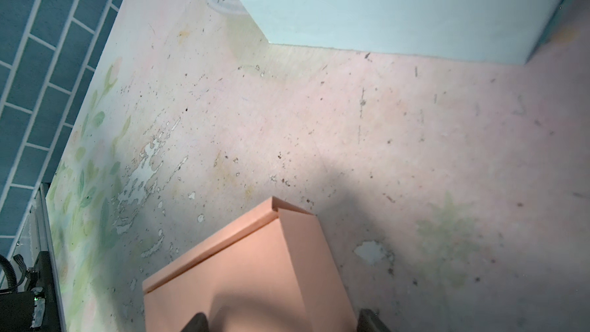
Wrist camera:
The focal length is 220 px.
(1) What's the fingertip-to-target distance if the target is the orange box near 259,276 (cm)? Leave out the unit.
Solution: 2.3
